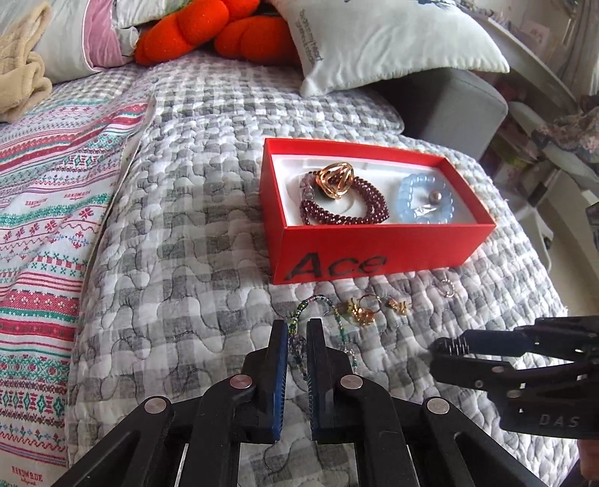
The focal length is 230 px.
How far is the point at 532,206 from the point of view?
81.9cm

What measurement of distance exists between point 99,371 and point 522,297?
383mm

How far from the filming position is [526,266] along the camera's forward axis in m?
0.259

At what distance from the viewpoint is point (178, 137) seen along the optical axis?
27.7cm

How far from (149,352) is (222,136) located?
9.32 inches

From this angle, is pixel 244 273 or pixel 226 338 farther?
pixel 244 273

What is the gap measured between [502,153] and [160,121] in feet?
4.938

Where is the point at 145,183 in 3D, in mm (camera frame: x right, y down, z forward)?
(-148, -65, 228)

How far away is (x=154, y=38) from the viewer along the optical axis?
0.438 m

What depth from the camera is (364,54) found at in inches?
14.02

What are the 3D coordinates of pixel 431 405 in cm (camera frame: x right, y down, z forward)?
(3.7, 4.3, 6.2)

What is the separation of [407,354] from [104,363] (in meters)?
0.201

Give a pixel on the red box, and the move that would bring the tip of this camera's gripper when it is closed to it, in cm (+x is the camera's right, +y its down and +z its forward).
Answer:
(374,255), offset (5.1, -3.2, 5.1)

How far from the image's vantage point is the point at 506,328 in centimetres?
19.5

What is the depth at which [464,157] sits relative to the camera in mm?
389

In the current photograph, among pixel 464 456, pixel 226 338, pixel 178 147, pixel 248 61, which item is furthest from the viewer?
pixel 248 61

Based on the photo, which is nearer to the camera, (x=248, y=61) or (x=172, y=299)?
(x=172, y=299)

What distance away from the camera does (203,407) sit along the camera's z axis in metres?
0.064
